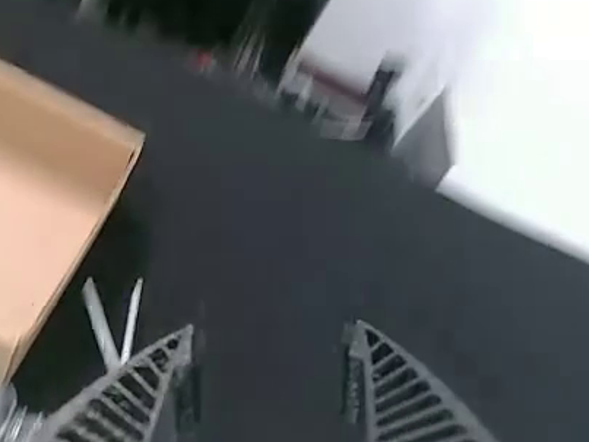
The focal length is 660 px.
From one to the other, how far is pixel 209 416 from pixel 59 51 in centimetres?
25.7

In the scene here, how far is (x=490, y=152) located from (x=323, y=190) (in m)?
0.836

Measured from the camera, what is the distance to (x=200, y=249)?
387 millimetres

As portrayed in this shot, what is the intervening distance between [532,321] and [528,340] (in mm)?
19

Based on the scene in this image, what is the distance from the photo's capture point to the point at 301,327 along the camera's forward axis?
0.388m

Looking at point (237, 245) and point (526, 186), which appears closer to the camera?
point (237, 245)

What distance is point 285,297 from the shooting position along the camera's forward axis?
0.396 metres

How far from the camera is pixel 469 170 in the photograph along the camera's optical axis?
1.281 meters

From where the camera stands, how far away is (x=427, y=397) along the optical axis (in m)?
0.104

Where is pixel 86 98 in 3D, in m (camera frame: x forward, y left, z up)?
(0.416, 0.132, 0.078)

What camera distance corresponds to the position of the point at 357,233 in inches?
18.06

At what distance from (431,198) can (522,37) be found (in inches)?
30.65

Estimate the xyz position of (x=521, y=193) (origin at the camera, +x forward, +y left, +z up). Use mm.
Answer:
(1145, -382, 46)

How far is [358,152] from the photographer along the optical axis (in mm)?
513

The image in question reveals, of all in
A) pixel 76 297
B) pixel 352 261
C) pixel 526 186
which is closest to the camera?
pixel 76 297

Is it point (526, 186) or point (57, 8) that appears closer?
point (57, 8)

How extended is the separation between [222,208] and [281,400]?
126 mm

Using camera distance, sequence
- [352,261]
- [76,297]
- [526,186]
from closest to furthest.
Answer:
[76,297] < [352,261] < [526,186]

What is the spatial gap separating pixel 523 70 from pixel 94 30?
0.897 meters

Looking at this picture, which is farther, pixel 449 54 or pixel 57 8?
pixel 449 54

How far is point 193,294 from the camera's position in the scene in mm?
366

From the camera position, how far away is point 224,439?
1.072ft

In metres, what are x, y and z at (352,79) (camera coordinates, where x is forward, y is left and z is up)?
(1.793, -0.156, 0.379)
